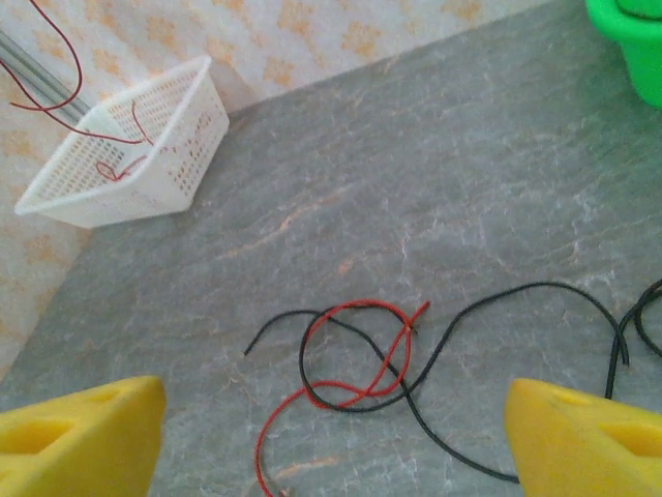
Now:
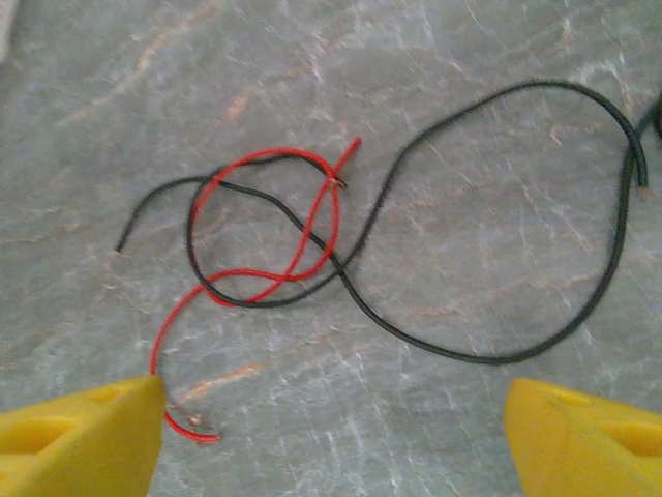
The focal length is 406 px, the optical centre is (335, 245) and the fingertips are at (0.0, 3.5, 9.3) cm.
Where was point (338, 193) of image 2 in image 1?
[410, 337]
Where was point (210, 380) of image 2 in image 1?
[299, 464]
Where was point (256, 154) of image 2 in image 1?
[355, 301]
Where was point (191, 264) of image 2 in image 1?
[300, 372]
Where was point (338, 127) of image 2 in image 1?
[415, 291]
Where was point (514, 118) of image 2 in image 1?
[538, 303]
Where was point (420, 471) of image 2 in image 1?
out of view
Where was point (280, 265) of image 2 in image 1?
[363, 383]
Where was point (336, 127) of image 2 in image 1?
[414, 291]
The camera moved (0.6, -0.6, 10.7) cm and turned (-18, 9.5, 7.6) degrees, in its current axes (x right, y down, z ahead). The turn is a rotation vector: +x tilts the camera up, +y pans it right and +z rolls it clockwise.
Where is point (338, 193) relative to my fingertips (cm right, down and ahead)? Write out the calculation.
Match in image 1: (410, 337)
Lens distortion: small
Corrected for the turn = (410, 337) rotated by (18, -9.5, -7.6) degrees = (343, 202)
Disparity in y = 202 - 193 = 9 px, too small to triangulate
Depth ≈ 22.5 cm
Right of the camera = (x - centre x) × depth / focal length = (338 - 335) × 22.5 / 406 = 0.2 cm
Down from the camera = (y - centre y) × depth / focal length = (193 - 245) × 22.5 / 406 = -2.9 cm
From the fingertips = (right, down, depth) - fingertips = (0.2, -2.9, 22.5) - (0.0, 3.5, 9.3) = (0.2, -6.4, 13.2) cm
If I closed now, would that point be between the fingertips? no
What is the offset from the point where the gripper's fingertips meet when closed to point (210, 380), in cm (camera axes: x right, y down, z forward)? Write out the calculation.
Match in image 1: (299, 464)
Lens distortion: small
Corrected for the turn = (299, 464) rotated by (18, -9.5, -7.6) degrees = (256, 329)
Disparity in y = 329 - 380 = -51 px
Pixels from centre = 329 - 245 = 84 px
Depth = (focal length × move down - pixels from centre × move ahead) / disparity = (406 × (-0.6) - 84 × 10.7) / (-51) = (-243.6 - 898.8) / (-51) = -1142.4 / (-51) = 22.4 cm
Right of the camera = (x - centre x) × depth / focal length = (210 - 335) × 22.4 / 406 = -6.9 cm
Down from the camera = (y - centre y) × depth / focal length = (380 - 245) × 22.4 / 406 = 7.4 cm
From the fingertips = (right, down, depth) - fingertips = (-6.9, 7.4, 22.4) - (0.0, 3.5, 9.3) = (-6.9, 3.9, 13.1) cm
If I closed now, would that point be between the fingertips? no
